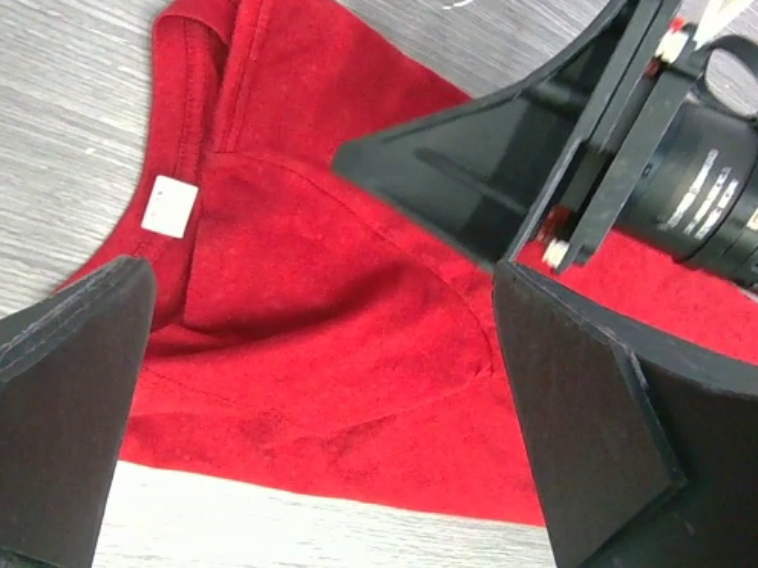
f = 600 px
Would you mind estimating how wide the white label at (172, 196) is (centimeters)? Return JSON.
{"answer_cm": 1.9}
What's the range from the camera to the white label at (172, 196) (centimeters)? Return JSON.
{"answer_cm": 28.5}
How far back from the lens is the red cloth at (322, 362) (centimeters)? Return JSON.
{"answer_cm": 29.5}
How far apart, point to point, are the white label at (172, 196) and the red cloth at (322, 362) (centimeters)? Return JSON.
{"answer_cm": 10.8}
